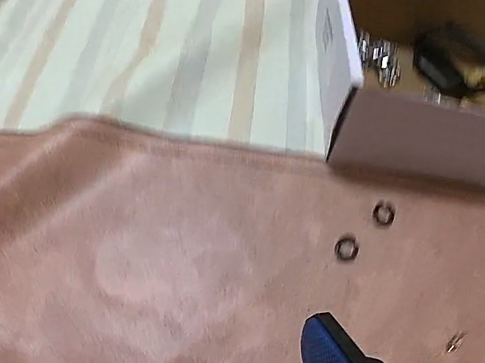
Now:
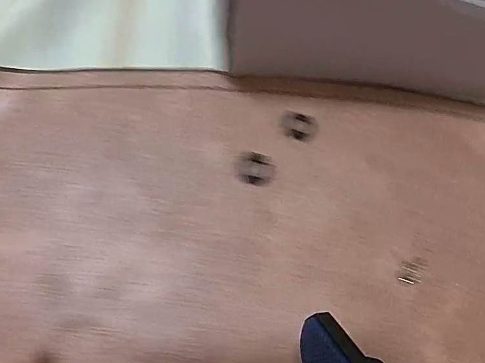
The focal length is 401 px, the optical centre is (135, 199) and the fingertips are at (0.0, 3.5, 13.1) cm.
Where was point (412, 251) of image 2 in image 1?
[458, 326]
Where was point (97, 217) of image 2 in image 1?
[213, 275]
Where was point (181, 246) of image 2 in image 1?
[280, 307]
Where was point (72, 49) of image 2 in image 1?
[197, 120]
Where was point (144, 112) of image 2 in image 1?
[258, 187]
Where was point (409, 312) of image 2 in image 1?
out of view
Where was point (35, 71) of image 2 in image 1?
[164, 136]
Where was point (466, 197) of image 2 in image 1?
out of view
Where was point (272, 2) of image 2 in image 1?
[377, 118]
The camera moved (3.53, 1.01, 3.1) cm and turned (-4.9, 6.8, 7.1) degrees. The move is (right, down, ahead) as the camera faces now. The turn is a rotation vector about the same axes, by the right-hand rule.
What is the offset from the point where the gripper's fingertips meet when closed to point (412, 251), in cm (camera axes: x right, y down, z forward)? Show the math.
In image 1: (458, 326)
Lens distortion: too large to triangulate
Depth by eye ≈ 14.8 cm
Right of the camera ≈ 12.5 cm
Down from the camera ≈ 2.4 cm
From the fingertips = (right, down, depth) - fingertips = (12.5, 2.4, 14.8) - (0.0, 3.5, 13.1) = (12.5, -1.1, 1.7) cm
Would closing now pinch that exact spot? no
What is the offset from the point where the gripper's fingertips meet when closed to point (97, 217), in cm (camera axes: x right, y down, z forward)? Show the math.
In image 1: (213, 275)
Lens distortion: small
Without the rotation = (213, 275) rotated by (4.9, -6.8, -7.1) degrees = (170, 232)
Parallax in x = 170 - 97 = 73 px
Pixels from centre = 170 - 135 = 35 px
Depth = (focal length * move right - pixels from centre * move ahead) / parallax = (401 * 3.53 - 35 * 3.1) / 73 = (1415.53 - 108.5) / 73 = 1307.03 / 73 = 17.9 cm
Right of the camera = (x - centre x) * depth / focal length = (97 - 135) * 17.9 / 401 = -1.7 cm
Down from the camera = (y - centre y) * depth / focal length = (217 - 199) * 17.9 / 401 = 0.8 cm
From the fingertips = (right, down, depth) - fingertips = (-1.7, 0.8, 17.9) - (0.0, 3.5, 13.1) = (-1.7, -2.7, 4.8) cm
Would closing now pinch that exact spot? no
